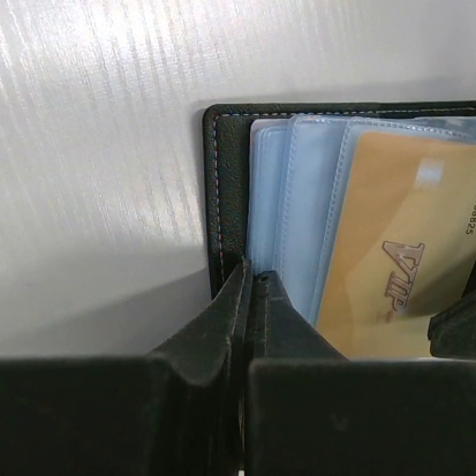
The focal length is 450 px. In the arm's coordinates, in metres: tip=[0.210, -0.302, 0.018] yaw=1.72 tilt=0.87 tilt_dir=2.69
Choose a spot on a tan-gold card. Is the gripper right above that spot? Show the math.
Tan-gold card: at (422, 195)
Where the gripper would land: (251, 276)
Gap right in the image: about 0.046 m
Gap up in the image: about 0.028 m
Image right, in the arm's axes = (cos(yaw), sin(yaw)) = (cos(1.72), sin(1.72)) = (-0.149, 0.989)
Image up, in the arm's axes = (-sin(yaw), cos(yaw)) = (-0.989, -0.149)
Move = gap right * image right + gap up * image up = 0.046 * (-0.149, 0.989) + 0.028 * (-0.989, -0.149) = (-0.035, 0.041) m
New position = tip + move = (0.210, -0.302) + (-0.035, 0.041) = (0.175, -0.261) m
Distance to move = sqrt((-0.035)^2 + 0.041^2) = 0.054 m
Lined up (within 0.02 m)? 0.054 >= 0.02, so no
